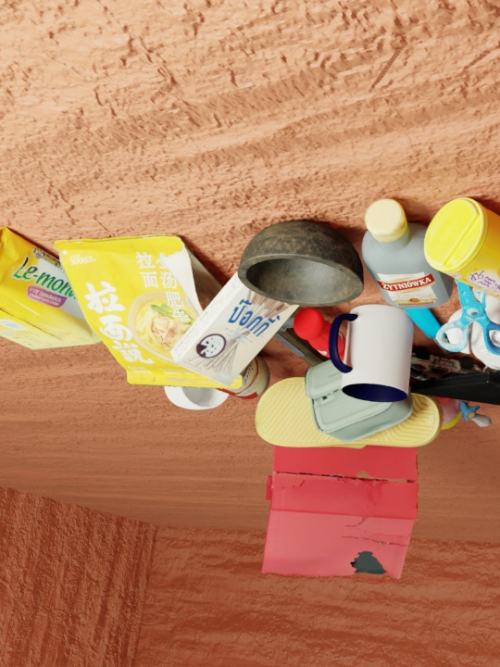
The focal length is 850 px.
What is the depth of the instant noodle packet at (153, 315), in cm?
97.2
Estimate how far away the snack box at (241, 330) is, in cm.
92.1
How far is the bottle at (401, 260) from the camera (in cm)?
80.5
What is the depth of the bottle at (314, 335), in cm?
101.8
